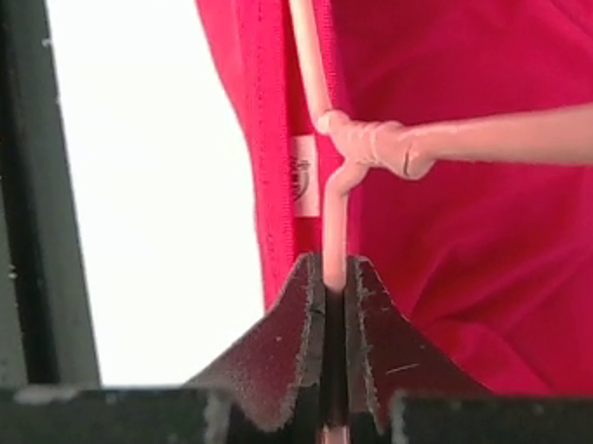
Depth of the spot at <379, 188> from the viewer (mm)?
342

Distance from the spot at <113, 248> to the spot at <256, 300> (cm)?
8.6

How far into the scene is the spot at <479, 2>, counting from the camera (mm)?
326

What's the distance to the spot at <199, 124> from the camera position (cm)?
37.5

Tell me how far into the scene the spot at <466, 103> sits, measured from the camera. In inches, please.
13.1

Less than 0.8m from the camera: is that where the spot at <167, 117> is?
yes

